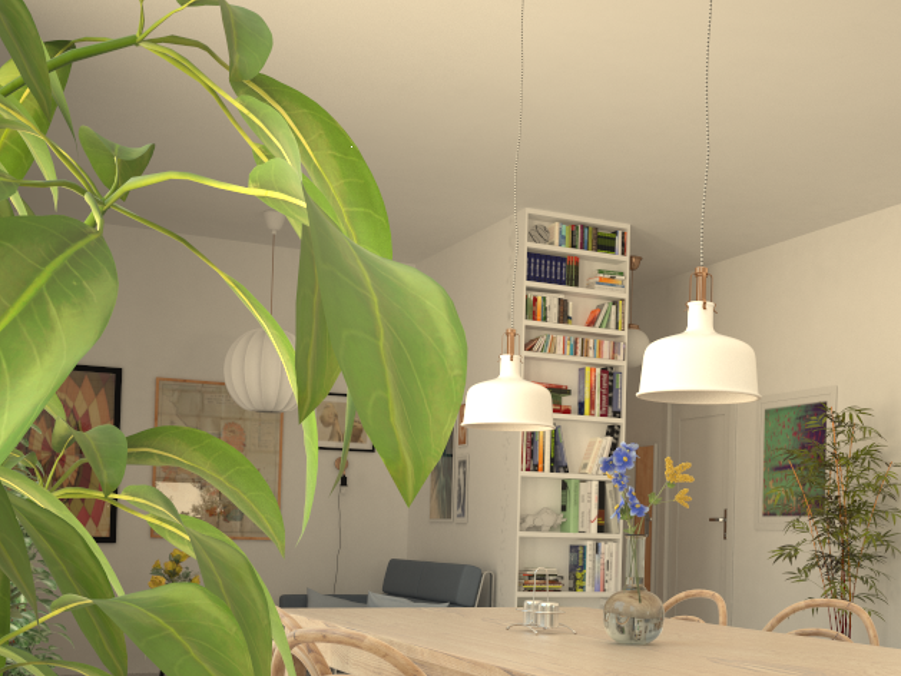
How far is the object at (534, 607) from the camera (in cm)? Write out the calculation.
Edges: (537, 568), (537, 632)
Real span ≈ 13.7 cm
Span in pixels = 632 − 568 = 64 px
Focal length ≈ 1270 px
Distance = focal length × real span / span in pixels = 1270 × 13.7 / 64 = 271.9 cm
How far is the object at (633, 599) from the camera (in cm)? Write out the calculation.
Edges: (636, 444), (636, 644)
Real span ≈ 38.7 cm
Span in pixels = 644 − 444 = 200 px
Distance = focal length × real span / span in pixels = 1270 × 38.7 / 200 = 245.7 cm
